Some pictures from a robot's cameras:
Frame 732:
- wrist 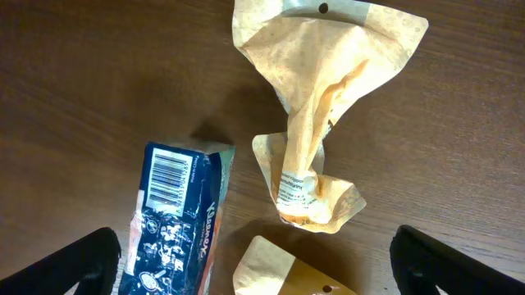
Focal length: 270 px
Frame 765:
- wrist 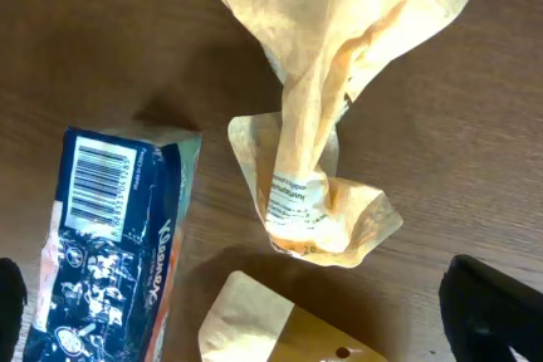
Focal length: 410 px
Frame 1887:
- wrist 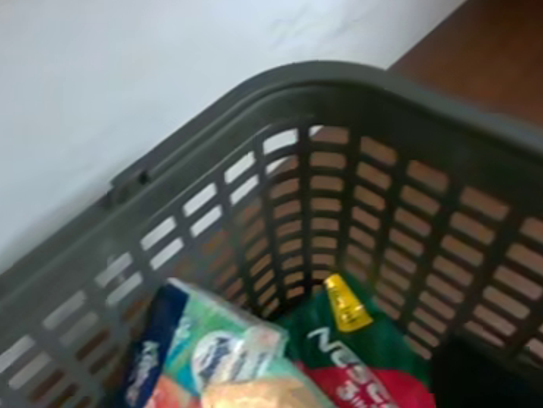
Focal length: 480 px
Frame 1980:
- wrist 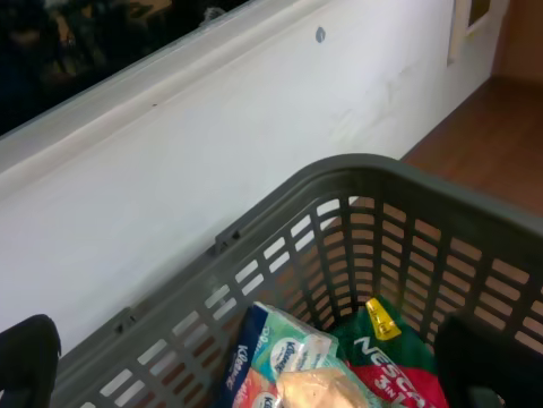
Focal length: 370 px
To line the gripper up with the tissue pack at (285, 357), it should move three centimetres to the right and twenty centimetres down.
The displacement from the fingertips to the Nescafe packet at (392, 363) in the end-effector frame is fifteen centimetres to the right, twenty-six centimetres down and twenty-two centimetres forward.
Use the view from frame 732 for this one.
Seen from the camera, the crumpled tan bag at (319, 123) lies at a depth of twenty centimetres.
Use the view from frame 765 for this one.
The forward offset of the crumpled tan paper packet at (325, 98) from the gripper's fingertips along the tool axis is eleven centimetres.
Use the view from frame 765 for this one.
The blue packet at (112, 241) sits twelve centimetres from the gripper's fingertips.
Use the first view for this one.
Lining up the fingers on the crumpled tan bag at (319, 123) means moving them four centimetres to the right and zero centimetres up.
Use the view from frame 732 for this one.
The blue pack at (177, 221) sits twelve centimetres from the gripper's fingertips.
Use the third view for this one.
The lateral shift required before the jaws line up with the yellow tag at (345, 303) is thirteen centimetres to the right.
